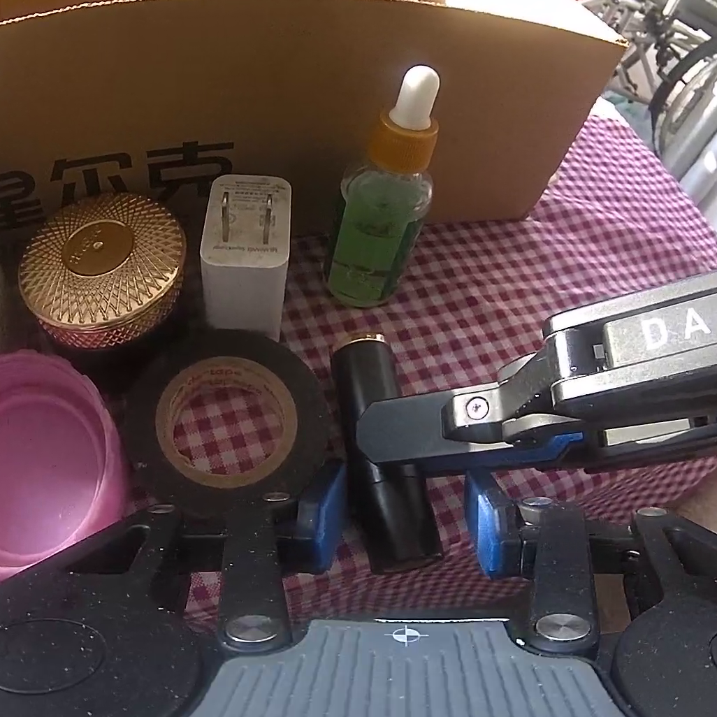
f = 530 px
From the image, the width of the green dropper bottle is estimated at 1.1in.
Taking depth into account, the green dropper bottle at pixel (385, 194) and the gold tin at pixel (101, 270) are 3.4in apart.
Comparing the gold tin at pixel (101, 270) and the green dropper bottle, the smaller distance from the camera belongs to the gold tin.
